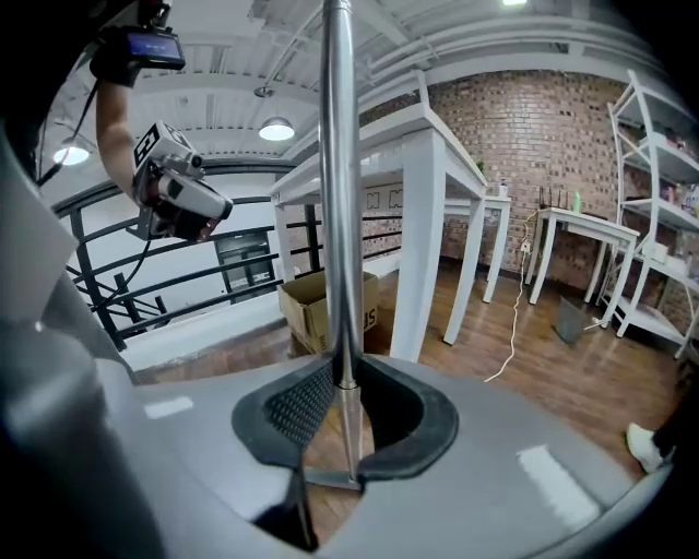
Input: the camera and pixel x=292, y=336 more than 40 centimetres apart?
Output: yes
Input: I want to know how far pixel x=308, y=225 is from the camera. Measure in centimeters. A rough figure will do. Don't use digits.
Output: one hundred six centimetres
Input: Range to pixel x=460, y=353, in centimeters? A rough figure will do. Don't use digits.
Output: sixty-two centimetres
